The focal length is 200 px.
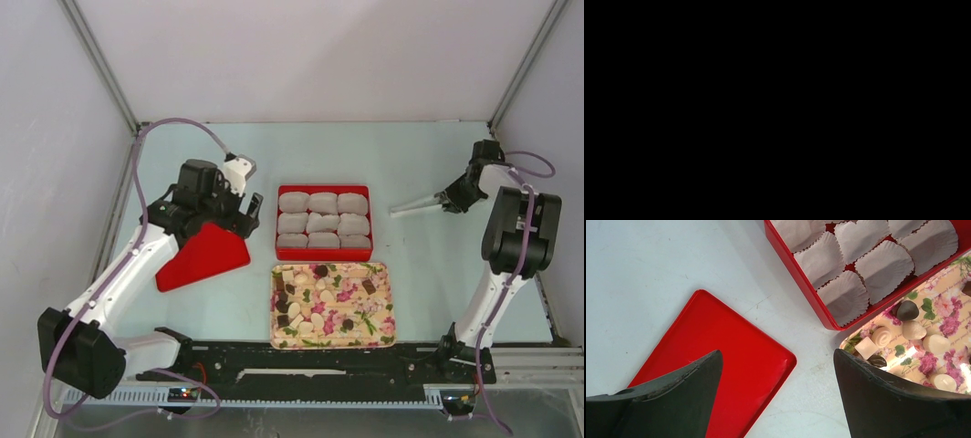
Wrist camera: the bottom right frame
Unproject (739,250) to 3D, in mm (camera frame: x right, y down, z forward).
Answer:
(-67, -129, 320)

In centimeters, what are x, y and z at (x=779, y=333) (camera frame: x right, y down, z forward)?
(-0.1, 0.6, 32.2)

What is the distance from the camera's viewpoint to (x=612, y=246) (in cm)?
32.0

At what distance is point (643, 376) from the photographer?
1.056 feet

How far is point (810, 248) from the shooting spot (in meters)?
0.31

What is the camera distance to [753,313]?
322mm

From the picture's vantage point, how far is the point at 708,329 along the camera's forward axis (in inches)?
12.64

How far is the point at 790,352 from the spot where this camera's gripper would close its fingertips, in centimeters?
17.0

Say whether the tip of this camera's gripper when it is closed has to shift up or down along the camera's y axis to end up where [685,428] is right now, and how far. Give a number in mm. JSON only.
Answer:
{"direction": "down", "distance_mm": 28}

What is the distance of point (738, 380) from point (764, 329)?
0.09 m

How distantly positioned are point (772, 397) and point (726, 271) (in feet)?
0.72

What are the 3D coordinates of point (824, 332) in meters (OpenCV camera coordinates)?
(0.073, 0.005, 0.323)

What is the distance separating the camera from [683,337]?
1.054ft

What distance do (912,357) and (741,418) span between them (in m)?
0.30

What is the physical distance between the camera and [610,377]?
0.32 metres

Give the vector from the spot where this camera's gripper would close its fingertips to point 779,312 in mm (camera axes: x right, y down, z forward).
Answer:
(1, -46, 172)

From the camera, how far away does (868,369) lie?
0.326 feet

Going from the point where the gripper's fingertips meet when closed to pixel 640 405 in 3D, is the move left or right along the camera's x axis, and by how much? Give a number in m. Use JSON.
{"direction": "left", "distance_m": 0.042}

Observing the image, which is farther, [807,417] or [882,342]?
[807,417]

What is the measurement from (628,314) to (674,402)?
12.69 inches

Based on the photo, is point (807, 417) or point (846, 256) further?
point (807, 417)

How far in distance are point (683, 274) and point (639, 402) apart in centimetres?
30.6

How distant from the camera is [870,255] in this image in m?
0.30

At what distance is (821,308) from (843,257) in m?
0.10
